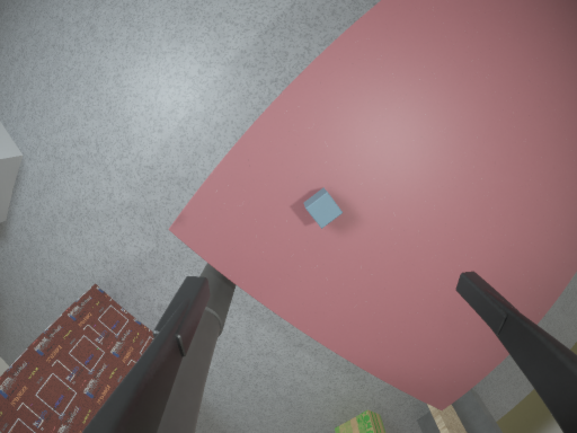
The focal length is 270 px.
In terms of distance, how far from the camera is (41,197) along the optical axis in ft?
4.05

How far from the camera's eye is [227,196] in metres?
0.41

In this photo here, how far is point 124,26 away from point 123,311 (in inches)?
67.08

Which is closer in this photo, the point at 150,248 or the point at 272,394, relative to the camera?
the point at 150,248

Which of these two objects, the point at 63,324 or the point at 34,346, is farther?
the point at 63,324

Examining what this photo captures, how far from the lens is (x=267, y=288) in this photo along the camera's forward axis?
459mm

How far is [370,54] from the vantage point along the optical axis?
1.161 ft

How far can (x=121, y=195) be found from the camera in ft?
4.11

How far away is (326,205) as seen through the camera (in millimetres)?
379

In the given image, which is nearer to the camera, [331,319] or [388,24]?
[388,24]

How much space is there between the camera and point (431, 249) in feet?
1.47

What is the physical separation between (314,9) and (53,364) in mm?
2143

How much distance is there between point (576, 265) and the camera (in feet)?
1.60

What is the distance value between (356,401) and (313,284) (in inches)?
76.11

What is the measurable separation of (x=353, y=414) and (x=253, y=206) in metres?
2.26

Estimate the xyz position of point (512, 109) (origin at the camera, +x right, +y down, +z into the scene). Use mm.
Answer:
(446, -213, 372)

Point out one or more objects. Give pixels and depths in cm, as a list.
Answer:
- block (322,208): 38.0 cm

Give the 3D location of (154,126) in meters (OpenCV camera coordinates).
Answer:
(-0.661, -0.444, 1.162)
